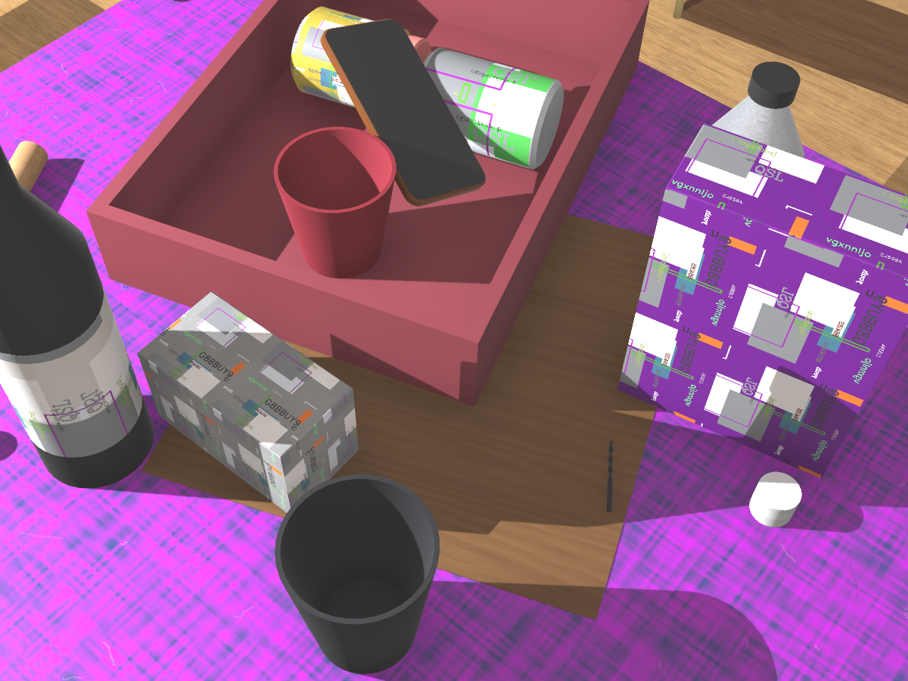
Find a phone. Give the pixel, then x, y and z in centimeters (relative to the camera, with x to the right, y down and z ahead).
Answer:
(403, 110), at (-3.9, -17.7, 86.0)

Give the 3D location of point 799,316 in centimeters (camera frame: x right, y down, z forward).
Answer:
(20.4, -1.4, 66.0)

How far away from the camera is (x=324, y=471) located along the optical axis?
73.8 centimetres

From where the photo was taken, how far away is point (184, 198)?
2.956 feet

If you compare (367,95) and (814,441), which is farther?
(367,95)

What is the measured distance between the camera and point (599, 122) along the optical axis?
912mm

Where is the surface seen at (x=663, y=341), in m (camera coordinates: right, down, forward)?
(0.138, 0.001, 0.737)

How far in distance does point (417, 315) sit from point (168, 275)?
20.1cm

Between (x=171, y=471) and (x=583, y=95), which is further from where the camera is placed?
(x=583, y=95)

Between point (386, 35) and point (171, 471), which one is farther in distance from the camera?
point (386, 35)

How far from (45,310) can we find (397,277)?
31.1 cm

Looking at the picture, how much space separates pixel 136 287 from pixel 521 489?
1.095 ft

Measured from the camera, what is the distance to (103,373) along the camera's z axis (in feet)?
2.20

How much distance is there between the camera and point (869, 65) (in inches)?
87.71

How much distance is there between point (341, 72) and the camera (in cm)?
84.9

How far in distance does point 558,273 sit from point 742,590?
0.924 ft

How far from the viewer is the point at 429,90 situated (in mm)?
880

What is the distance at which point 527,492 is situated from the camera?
75.0 centimetres
